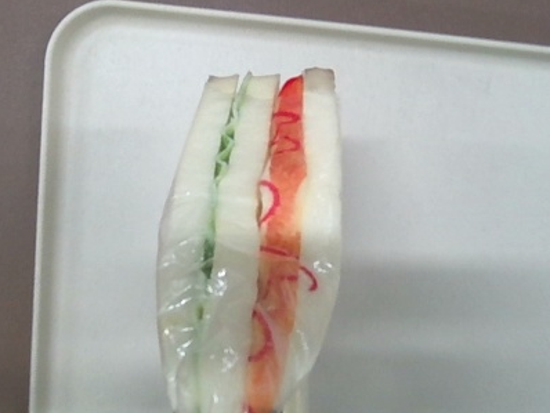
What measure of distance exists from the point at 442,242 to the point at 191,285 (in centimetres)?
19.4

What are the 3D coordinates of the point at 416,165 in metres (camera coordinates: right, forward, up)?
(0.078, 0.296, 0.023)

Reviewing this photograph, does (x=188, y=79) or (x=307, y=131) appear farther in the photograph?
(x=188, y=79)

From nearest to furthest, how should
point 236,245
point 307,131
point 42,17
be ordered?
point 236,245 → point 307,131 → point 42,17

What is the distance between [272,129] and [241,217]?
0.132 ft

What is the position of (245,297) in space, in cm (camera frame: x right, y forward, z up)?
(-0.8, 14.2, -2.4)

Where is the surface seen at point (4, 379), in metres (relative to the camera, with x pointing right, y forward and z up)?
(-0.153, 0.299, -0.098)

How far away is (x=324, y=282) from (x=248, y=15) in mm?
185

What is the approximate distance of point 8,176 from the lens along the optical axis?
291 mm

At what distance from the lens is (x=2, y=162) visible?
0.29 m

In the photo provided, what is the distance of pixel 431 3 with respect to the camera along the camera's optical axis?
29.0 centimetres

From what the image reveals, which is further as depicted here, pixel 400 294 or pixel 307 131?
pixel 400 294

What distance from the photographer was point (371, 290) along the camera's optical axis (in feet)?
0.98

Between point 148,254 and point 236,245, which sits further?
point 148,254

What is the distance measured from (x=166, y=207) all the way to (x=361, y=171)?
0.508 feet

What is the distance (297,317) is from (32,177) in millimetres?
210

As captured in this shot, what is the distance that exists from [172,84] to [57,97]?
0.198 ft

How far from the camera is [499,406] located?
0.31 m

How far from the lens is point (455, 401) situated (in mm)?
306

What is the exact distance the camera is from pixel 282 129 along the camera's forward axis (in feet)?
0.60

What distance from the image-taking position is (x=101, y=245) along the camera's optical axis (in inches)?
11.55

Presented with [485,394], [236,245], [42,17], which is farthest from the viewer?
[485,394]

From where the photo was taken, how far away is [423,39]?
0.29 metres
